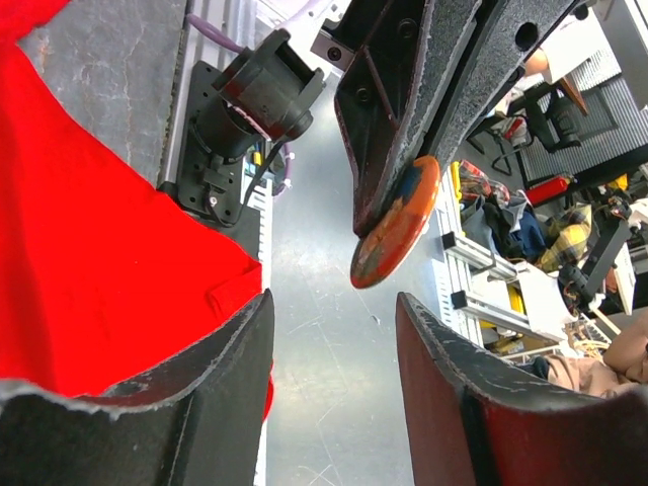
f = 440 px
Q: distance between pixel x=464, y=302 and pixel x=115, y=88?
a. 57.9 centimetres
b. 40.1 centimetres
a

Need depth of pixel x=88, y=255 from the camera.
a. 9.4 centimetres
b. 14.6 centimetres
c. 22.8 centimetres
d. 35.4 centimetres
d

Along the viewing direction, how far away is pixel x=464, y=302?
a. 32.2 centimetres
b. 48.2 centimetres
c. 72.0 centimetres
c

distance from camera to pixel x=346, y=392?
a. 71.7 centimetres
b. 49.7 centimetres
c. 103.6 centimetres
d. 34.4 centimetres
b

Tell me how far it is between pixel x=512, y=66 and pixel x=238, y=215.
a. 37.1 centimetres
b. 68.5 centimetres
a

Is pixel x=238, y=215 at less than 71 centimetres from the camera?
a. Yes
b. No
a

